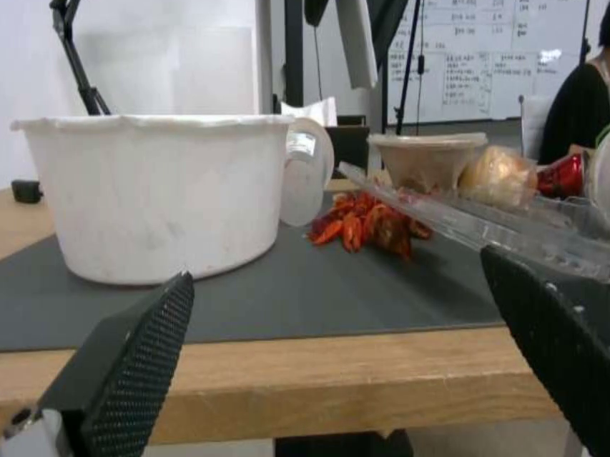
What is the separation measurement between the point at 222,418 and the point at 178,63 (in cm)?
67.8

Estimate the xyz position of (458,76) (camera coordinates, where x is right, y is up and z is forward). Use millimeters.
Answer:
(1131, 839, 2554)

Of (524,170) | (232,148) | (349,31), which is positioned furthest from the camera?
(349,31)

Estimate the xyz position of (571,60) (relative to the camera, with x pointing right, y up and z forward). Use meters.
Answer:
(1.975, 0.937, 2.562)

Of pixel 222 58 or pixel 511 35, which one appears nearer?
pixel 222 58

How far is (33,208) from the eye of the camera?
512mm

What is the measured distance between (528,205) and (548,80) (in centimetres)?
284.8

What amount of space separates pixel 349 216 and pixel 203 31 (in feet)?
1.67

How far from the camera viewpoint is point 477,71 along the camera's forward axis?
8.383 ft

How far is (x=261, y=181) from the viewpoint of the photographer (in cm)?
27.4

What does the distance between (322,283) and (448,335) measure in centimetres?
9.1

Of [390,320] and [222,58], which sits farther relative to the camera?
[222,58]

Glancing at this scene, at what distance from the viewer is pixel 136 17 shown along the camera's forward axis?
28.43 inches

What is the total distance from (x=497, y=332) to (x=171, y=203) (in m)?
0.21

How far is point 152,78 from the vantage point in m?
0.74

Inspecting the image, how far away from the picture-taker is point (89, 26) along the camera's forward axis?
2.360 ft

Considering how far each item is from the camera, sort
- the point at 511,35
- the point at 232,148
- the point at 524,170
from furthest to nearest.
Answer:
the point at 511,35 > the point at 524,170 > the point at 232,148

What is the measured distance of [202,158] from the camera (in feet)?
0.76

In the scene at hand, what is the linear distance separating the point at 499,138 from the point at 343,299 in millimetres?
3090

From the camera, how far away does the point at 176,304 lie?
0.343 feet

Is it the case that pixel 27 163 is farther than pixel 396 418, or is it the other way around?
pixel 27 163

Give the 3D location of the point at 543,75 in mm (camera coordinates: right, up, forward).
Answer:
(1779, 858, 2580)

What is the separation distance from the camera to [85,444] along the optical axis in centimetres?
6.5
